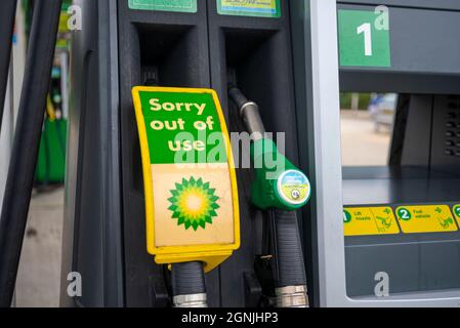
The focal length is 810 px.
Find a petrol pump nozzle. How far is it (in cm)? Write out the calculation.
Position in the image: (278, 203)
Opposite edges: (235, 86), (302, 305)
Size in pixels = sqrt((302 - 235)**2 + (305 - 86)**2) = 229 px
True size ~ 34.7 cm
Depth = focal length * true size / size in pixels = 810 * 34.7 / 229 = 122.7 cm
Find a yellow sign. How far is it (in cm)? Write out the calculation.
Position in the image: (187, 175)
Opposite edges: (173, 89), (206, 270)
Size in pixels = sqrt((206 - 173)**2 + (270 - 89)**2) = 184 px
True size ~ 26.3 cm
Depth = focal length * true size / size in pixels = 810 * 26.3 / 184 = 115.8 cm
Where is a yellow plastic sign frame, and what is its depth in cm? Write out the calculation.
Position in the image: (192, 250)
Opposite edges: (163, 88), (206, 271)
Size in pixels = sqrt((206 - 163)**2 + (271 - 88)**2) = 188 px
True size ~ 26.4 cm
Depth = focal length * true size / size in pixels = 810 * 26.4 / 188 = 113.7 cm
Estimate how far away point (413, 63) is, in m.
1.33
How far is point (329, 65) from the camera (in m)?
1.29
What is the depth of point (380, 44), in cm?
131.0
